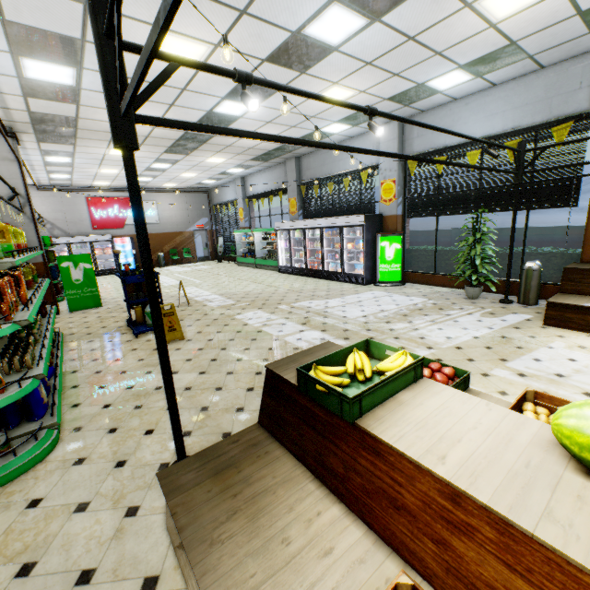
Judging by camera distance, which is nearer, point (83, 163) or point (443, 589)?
point (443, 589)

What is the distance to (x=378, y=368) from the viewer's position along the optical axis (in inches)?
80.9

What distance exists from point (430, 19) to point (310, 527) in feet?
21.3

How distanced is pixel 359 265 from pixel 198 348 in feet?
20.9

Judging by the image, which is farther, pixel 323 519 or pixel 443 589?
pixel 323 519

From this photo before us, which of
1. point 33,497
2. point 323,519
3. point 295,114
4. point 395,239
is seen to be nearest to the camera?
point 323,519

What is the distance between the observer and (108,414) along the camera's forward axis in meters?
3.59

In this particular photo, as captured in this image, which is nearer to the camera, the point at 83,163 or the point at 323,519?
the point at 323,519

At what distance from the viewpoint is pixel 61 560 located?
6.51ft

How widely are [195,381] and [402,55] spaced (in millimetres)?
6707

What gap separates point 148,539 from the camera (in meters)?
2.08

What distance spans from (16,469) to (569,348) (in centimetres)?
700

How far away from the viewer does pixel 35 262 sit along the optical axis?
8148 mm

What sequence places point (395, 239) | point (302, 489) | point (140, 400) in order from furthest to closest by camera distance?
point (395, 239), point (140, 400), point (302, 489)

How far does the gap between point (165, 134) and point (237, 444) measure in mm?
9504

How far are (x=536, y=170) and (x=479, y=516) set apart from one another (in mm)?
7332

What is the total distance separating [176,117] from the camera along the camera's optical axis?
762cm

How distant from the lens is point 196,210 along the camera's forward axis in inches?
808

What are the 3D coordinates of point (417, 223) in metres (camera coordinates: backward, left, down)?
(-31.95, -13.23, -7.74)

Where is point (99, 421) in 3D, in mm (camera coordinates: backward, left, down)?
(-3461, 2298, 1487)

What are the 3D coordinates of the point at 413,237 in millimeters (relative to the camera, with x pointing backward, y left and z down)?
(-18391, -7385, -3592)

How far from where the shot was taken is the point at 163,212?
63.2 feet

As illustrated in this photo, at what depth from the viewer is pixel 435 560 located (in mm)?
1319
